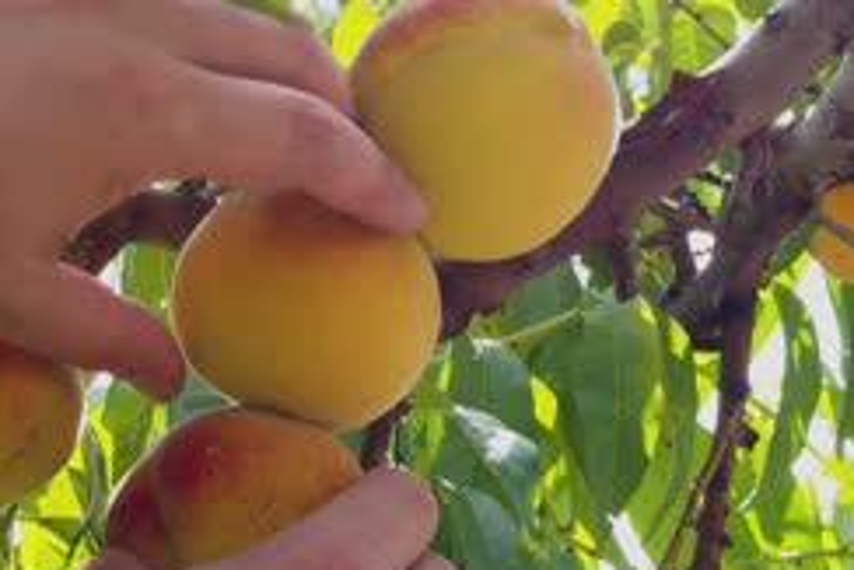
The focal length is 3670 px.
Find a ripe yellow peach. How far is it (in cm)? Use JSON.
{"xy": [306, 309], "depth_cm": 97.5}
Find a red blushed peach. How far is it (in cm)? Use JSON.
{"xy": [225, 487], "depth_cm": 98.9}
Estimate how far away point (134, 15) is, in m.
0.931
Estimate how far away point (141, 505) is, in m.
1.016
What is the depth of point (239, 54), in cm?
94.4
